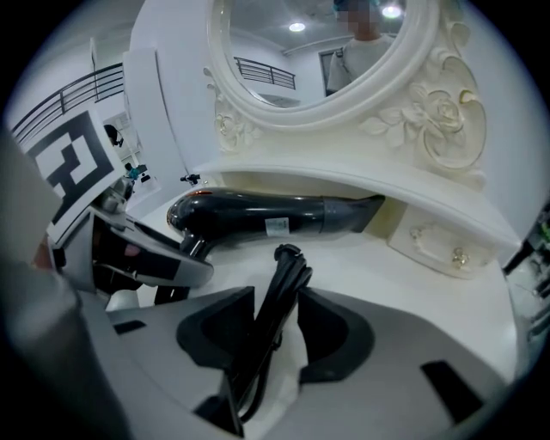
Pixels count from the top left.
Depth-wise, the point at <313, 137> or the dryer at pixel <257, 215>: which comes first?

the dryer at pixel <257, 215>

Estimate depth: the point at <296, 203>. Use millimeters. A rough figure will do. Spell it out.

one hundred thirty-five millimetres

Depth check: which is nearer the camera, the point at <347, 277> or the point at <359, 235>?

the point at <347, 277>

Distance from the point at <359, 235> to the dryer at pixel <257, 215>? Use millimeters. A rough figure will do. Spell it out.

one hundred forty-eight millimetres

Camera distance of the point at <317, 228>? Use millimeters. A rough figure will do. Spell it out.

one hundred thirty-nine millimetres

Could you estimate how far the point at <363, 263> is from the camera? Use millimeters. A rough figure will do. Spell it out.

one hundred thirty-eight millimetres

Give me the range from the camera to the point at <325, 217>. Use millimeters. A rough figure will do. Spell it out.

one hundred thirty-three millimetres

